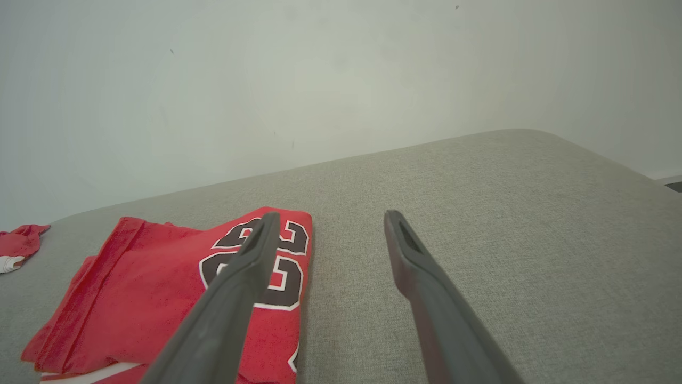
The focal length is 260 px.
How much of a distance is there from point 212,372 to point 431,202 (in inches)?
10.49

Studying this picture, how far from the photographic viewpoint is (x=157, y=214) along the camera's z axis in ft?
1.342

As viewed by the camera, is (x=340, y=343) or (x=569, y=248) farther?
(x=569, y=248)

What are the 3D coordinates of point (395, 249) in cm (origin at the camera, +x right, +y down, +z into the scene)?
(2.0, 1.4, 9.4)

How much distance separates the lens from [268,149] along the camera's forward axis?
0.625m

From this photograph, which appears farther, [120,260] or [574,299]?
[120,260]

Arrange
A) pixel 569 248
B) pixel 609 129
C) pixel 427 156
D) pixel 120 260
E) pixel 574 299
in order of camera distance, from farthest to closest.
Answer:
pixel 609 129 > pixel 427 156 > pixel 120 260 > pixel 569 248 > pixel 574 299

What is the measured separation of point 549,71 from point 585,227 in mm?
488

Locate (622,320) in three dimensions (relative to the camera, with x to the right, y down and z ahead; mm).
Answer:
(176, 69, 152)

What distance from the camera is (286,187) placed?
39.2 centimetres

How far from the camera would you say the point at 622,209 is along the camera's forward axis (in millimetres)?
228

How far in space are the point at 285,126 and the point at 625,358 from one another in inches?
24.06

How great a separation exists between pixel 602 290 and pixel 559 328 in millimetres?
48

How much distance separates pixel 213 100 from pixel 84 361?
0.534 m

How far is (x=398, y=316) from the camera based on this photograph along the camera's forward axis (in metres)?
0.188

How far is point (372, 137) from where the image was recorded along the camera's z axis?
0.605 m

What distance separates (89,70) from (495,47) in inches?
33.88

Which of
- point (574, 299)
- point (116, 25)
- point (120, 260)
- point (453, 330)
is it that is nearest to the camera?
point (453, 330)

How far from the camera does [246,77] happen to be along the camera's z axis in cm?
55.0

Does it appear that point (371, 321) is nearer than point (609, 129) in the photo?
Yes

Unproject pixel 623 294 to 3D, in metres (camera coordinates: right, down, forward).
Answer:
(0.190, 0.057, 0.165)

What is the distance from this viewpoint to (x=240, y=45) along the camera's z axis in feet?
1.708

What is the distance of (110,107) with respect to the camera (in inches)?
22.95
